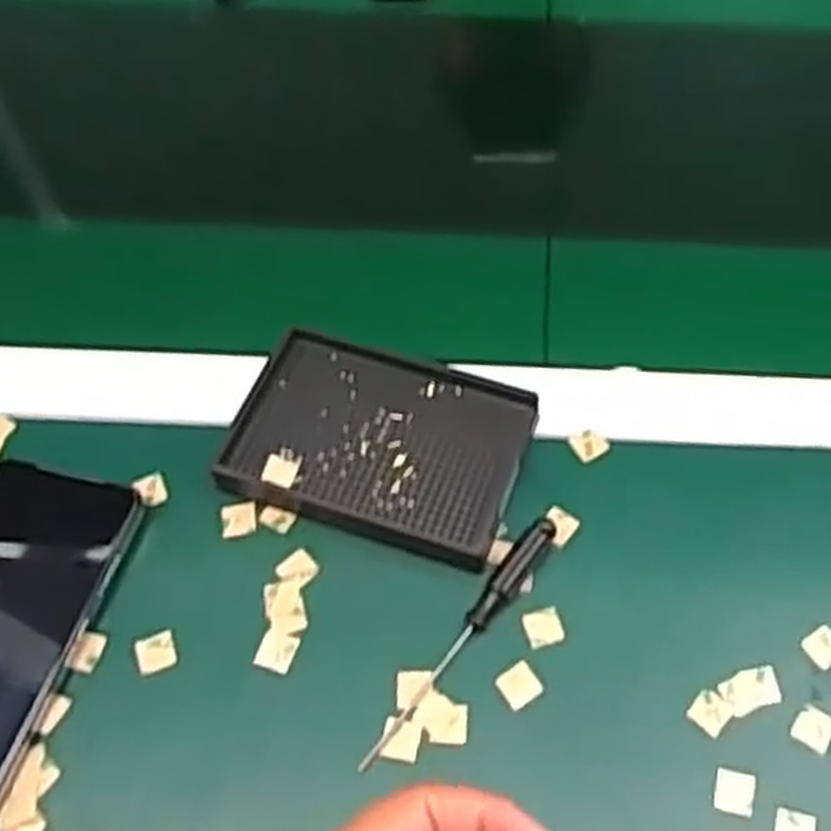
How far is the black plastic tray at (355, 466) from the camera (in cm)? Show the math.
Edges: (244, 401), (513, 489)
True span across the line of sight ≈ 14.0 cm
Span in pixels = sqrt((513 - 244)^2 + (489 - 401)^2) = 283 px
Focal length ≈ 1010 px
Depth = focal length * true span / span in pixels = 1010 * 14.0 / 283 = 50.0 cm
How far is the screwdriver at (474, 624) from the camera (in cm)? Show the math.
Edges: (552, 518), (364, 771)
True span across the line of sight ≈ 13.8 cm
Span in pixels = sqrt((552 - 364)^2 + (771 - 518)^2) = 315 px
Depth = focal length * true span / span in pixels = 1010 * 13.8 / 315 = 44.2 cm
